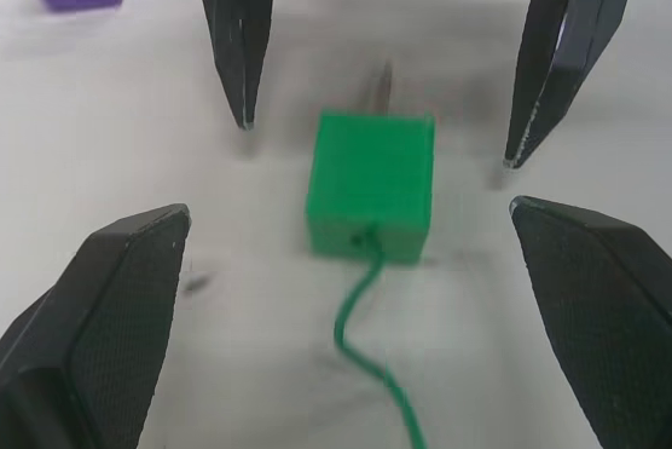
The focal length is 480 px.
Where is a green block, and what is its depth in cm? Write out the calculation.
Position in the image: (371, 177)
Edges: (311, 184), (430, 190)
Size in pixels = √((430 − 311)² + (190 − 184)²) = 119 px
Physical size ≈ 2.9 cm
Depth = focal length × physical size / size in pixels = 480 × 2.9 / 119 = 11.7 cm
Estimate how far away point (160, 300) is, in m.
0.08
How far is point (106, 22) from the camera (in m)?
0.22
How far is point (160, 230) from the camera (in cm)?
8.5
